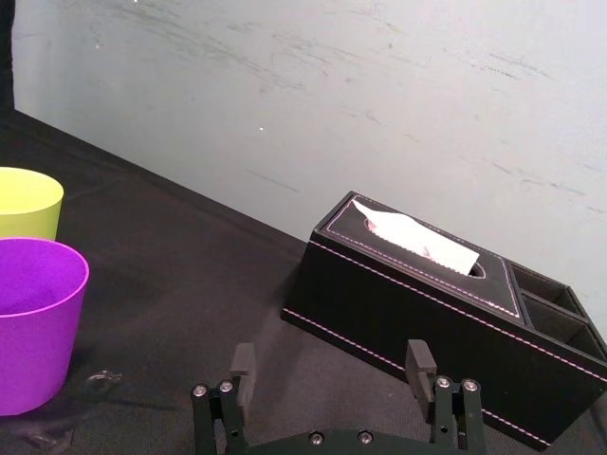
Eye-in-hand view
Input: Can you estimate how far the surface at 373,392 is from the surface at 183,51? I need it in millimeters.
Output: approx 695 millimeters
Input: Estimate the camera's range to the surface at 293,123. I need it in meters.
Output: Depth: 0.688 meters.
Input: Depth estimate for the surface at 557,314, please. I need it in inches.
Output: Roughly 13.5 inches.
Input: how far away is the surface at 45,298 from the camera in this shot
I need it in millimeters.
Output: 224 millimeters, roughly.
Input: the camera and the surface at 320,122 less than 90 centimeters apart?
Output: Yes.
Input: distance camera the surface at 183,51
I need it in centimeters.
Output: It's roughly 71.2 centimeters from the lens.
